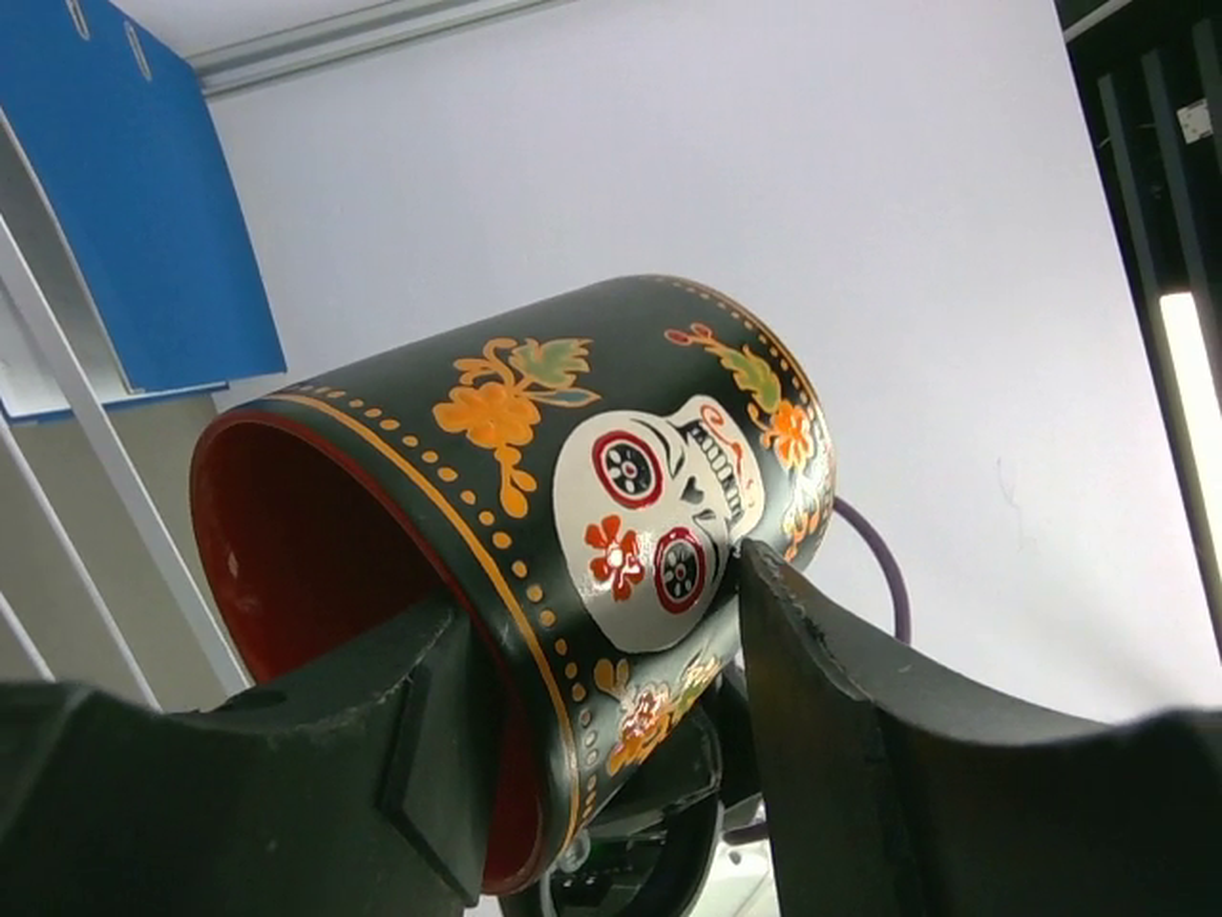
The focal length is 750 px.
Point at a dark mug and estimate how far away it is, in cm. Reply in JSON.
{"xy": [562, 459], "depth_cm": 12.1}
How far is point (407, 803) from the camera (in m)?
0.075
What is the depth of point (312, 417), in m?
0.114
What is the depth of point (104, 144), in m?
0.470
